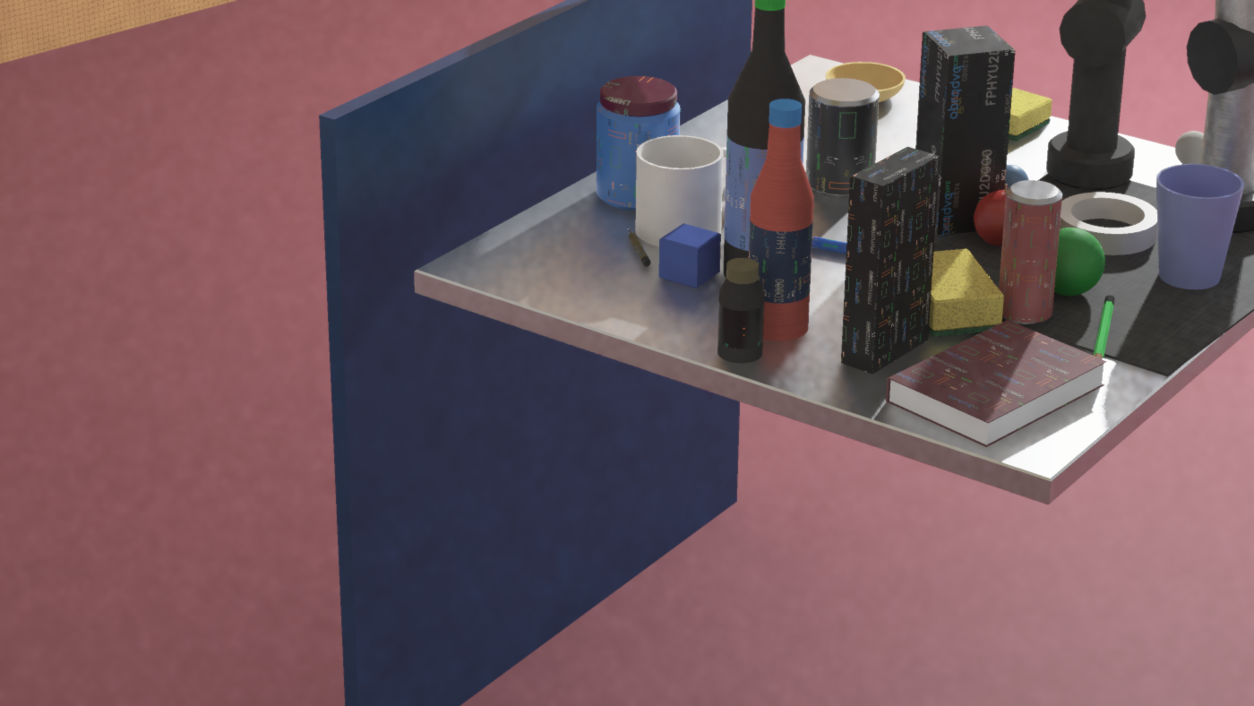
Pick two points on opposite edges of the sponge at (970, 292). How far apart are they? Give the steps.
Actual size ≈ 6.6 cm
Endpoints: (931, 292), (1000, 292)
Size in pixels = 1000 - 931 = 69 px
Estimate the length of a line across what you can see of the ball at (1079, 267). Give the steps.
Actual size ≈ 6.4 cm
Endpoints: (1077, 294), (1083, 229)
Size in pixels = sqrt((1083 - 1077)^2 + (294 - 229)^2) = 65 px
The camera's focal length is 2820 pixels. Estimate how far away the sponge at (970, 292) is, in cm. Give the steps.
Distance = focal length * actual size / size in pixels = 2820 * 6.6 / 69 = 269.7 cm
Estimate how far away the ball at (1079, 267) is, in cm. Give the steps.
Distance = focal length * actual size / size in pixels = 2820 * 6.4 / 65 = 277.7 cm
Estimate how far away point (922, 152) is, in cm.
262.1
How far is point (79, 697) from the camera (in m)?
3.309
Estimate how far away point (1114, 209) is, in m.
2.945
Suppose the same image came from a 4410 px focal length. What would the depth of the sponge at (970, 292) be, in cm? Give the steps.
Distance = focal length * actual size / size in pixels = 4410 * 6.6 / 69 = 421.8 cm
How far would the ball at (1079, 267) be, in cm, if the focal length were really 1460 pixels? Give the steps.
Distance = focal length * actual size / size in pixels = 1460 * 6.4 / 65 = 143.8 cm
